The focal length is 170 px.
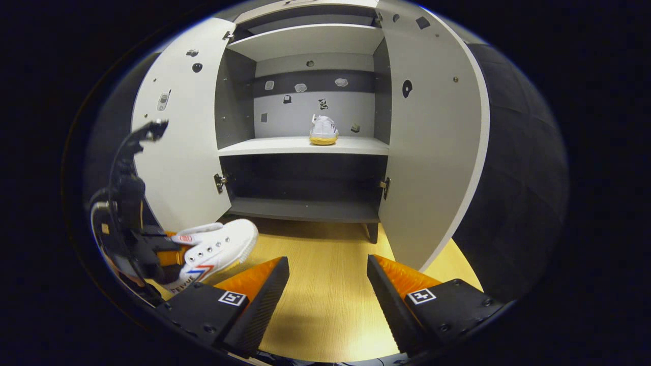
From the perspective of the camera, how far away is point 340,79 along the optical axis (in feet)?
1.598

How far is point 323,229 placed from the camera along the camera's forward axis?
553mm

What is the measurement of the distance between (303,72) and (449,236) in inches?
28.03

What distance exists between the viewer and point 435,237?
162 millimetres

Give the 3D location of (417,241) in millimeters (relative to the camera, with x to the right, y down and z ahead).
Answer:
(139, 94, 206)

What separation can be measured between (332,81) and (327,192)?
48.2 cm

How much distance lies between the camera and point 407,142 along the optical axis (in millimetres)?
249

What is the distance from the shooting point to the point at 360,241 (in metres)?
0.492

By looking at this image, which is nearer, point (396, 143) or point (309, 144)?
point (396, 143)

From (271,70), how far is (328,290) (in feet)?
2.910

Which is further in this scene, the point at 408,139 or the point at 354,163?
the point at 354,163

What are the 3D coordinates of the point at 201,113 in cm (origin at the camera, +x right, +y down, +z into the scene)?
(-31.3, -21.1, 27.2)

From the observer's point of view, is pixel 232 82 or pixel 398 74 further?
pixel 232 82

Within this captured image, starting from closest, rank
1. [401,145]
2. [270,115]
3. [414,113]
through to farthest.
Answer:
[414,113] → [401,145] → [270,115]

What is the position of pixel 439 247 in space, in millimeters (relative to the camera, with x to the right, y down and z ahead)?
(141, 86, 152)

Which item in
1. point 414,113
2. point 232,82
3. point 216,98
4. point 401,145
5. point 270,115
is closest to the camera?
point 414,113

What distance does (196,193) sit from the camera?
296 millimetres

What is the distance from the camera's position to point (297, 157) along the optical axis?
2.173ft

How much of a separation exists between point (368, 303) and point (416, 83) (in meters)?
0.507

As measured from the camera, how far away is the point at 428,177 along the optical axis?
19.0 centimetres

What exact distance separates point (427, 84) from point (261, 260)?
587mm

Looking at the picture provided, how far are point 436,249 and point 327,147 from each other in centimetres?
30.6

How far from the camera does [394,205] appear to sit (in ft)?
1.028
